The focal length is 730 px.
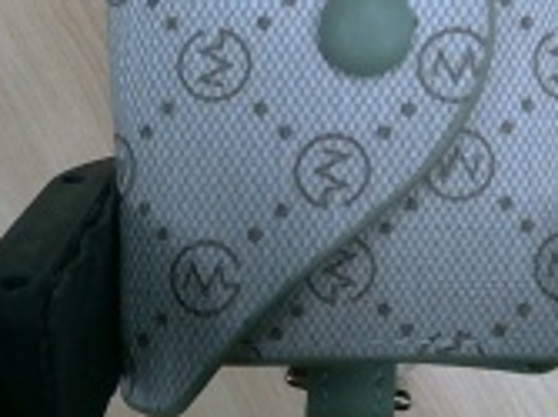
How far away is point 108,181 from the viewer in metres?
0.09

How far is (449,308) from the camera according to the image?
0.278 feet

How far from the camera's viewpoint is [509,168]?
0.272 feet

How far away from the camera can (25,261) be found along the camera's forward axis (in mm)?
73

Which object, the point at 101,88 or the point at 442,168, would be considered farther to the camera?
the point at 101,88

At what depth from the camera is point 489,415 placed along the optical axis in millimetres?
238

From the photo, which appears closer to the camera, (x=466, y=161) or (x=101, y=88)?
(x=466, y=161)

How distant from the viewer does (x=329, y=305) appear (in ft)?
0.28

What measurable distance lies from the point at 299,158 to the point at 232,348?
24mm

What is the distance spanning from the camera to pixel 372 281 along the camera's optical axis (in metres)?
0.09

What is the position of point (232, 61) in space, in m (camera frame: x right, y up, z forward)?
(-0.005, 0.017, 0.081)

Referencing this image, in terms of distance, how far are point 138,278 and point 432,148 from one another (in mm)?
38

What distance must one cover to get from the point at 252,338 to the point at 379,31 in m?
0.04

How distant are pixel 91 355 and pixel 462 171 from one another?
4.6cm

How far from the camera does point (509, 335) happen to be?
85 mm

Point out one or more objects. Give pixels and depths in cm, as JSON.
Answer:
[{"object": "grey-white patterned pouch", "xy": [349, 45], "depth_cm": 8.0}]

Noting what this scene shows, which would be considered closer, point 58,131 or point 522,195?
point 522,195

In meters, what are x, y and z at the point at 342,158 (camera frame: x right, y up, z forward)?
(0.007, 0.006, 0.082)
